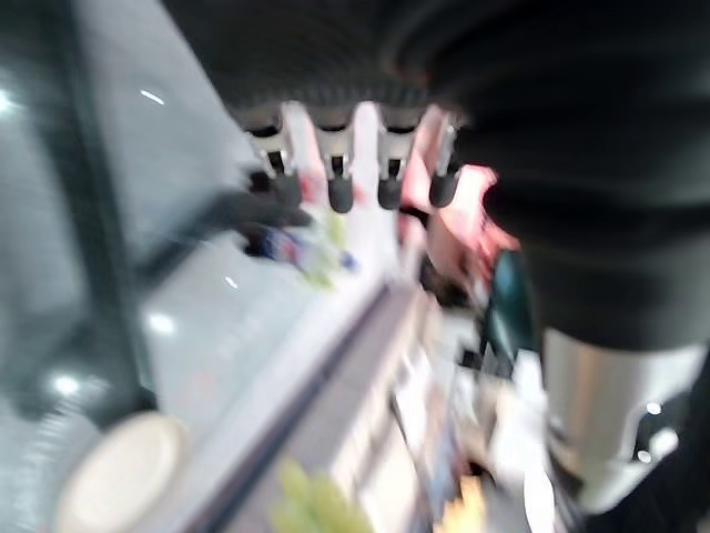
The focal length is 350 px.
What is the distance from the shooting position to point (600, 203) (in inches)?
1.88

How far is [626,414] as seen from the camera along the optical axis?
0.375 ft

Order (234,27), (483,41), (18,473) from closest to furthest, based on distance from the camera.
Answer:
(483,41), (234,27), (18,473)

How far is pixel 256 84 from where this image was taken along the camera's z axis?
0.09m

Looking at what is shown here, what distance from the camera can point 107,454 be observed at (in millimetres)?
466

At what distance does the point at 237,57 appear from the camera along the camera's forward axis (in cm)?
8.5

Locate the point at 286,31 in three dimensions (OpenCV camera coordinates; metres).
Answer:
(-0.016, -0.055, 0.076)

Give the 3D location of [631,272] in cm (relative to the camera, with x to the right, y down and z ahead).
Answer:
(4.0, -0.2, 5.2)

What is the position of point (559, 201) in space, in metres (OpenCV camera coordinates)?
(0.030, -0.013, 0.053)

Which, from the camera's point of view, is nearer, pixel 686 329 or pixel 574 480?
pixel 686 329

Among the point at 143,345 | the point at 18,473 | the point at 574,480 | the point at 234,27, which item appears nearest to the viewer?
the point at 234,27

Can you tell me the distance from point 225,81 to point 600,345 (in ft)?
0.41

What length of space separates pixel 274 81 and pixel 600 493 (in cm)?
20.2

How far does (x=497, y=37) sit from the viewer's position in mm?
41

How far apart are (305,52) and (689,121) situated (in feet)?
0.24

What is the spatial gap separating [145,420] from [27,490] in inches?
5.51

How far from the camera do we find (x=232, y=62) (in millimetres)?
86

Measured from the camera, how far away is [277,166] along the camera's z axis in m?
0.18

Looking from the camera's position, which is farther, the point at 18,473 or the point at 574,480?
the point at 18,473

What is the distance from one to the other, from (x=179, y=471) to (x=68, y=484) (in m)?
0.18

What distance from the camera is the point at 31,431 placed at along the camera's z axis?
0.40 meters

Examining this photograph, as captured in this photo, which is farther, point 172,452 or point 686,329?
point 172,452

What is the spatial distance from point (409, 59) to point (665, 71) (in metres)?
0.03
